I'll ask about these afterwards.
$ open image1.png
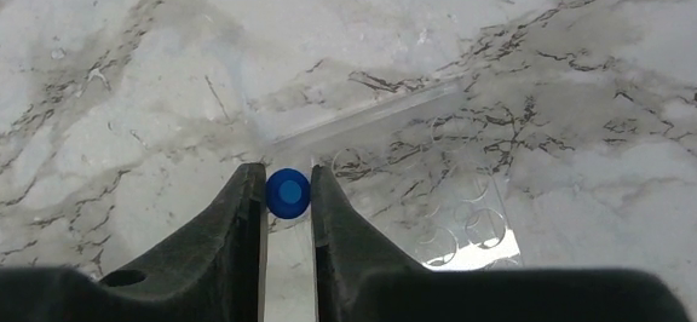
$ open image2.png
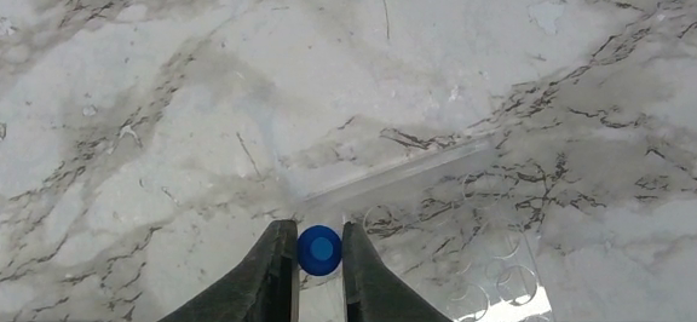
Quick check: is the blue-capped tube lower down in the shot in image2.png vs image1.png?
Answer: yes
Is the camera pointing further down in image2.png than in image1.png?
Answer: no
